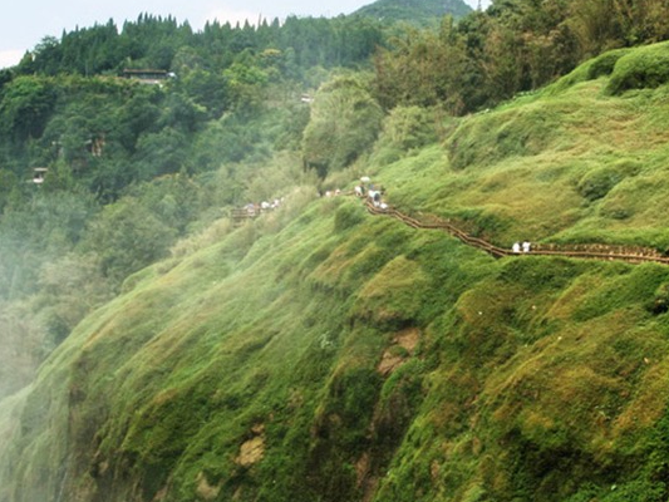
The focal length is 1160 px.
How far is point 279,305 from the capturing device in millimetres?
49689

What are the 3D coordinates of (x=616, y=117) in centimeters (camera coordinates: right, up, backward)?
(1247, 590, -5086)

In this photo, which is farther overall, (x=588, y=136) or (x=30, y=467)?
(x=30, y=467)

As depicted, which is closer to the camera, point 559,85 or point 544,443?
point 544,443

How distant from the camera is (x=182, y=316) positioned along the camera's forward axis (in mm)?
57544

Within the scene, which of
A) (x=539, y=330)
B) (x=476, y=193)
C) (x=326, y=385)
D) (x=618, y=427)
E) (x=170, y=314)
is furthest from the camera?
(x=170, y=314)

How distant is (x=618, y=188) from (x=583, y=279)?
308 inches

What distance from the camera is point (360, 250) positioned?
4723cm

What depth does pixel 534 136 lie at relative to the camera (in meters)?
51.7

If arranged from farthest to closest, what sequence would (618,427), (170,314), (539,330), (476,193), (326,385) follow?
1. (170,314)
2. (476,193)
3. (326,385)
4. (539,330)
5. (618,427)

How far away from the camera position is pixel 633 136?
48273 mm

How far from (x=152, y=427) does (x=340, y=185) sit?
98.5 feet

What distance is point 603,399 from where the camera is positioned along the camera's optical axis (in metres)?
27.8

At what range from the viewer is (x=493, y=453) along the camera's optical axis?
96.2ft

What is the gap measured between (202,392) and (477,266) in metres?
13.3

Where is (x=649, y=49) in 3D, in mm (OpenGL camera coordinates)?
(14787, 9460, -54043)

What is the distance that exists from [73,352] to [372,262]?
29179mm

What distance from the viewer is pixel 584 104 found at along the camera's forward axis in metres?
53.0

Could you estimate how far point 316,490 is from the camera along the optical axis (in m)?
37.8

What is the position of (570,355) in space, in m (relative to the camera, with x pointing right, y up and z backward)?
(6.11, -2.72, -29.83)

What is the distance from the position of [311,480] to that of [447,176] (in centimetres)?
2056

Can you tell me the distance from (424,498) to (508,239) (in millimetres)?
11771

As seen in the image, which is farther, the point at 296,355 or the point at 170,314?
the point at 170,314
